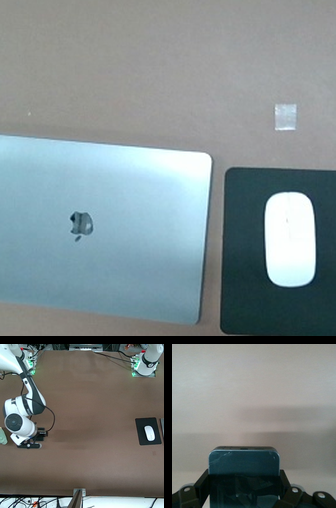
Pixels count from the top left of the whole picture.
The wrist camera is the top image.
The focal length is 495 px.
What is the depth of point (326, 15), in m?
0.561
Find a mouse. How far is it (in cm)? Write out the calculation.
Position in the image: (289, 239)
Edges: (288, 192), (292, 286)
Apparent span = √((292 − 288)² + (286 − 192)²) = 94 px
Real span ≈ 11.4 cm
Distance = focal length × real span ÷ apparent span = 495 × 11.4 ÷ 94 = 60.0 cm
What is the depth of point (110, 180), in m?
0.596
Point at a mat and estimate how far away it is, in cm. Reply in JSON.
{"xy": [246, 294], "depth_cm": 60.7}
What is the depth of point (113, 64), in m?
0.590
